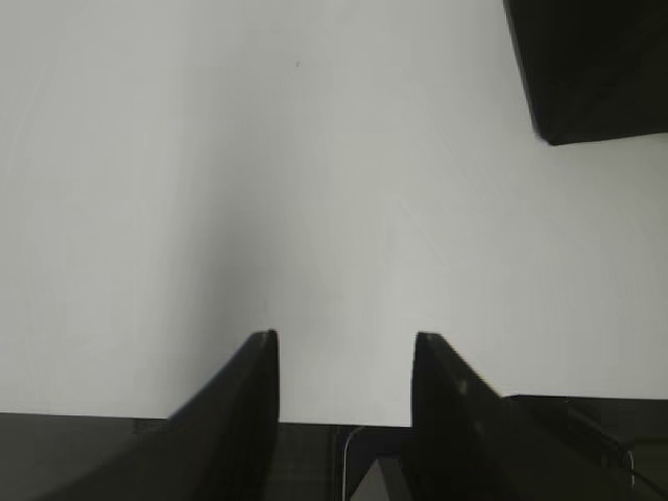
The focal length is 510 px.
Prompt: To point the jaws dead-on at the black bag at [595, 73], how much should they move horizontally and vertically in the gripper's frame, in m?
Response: right 0.156 / up 0.053

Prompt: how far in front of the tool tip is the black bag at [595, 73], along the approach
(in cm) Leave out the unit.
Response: 23.5

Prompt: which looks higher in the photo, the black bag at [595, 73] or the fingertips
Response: the black bag at [595, 73]

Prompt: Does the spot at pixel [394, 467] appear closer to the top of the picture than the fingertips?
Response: no

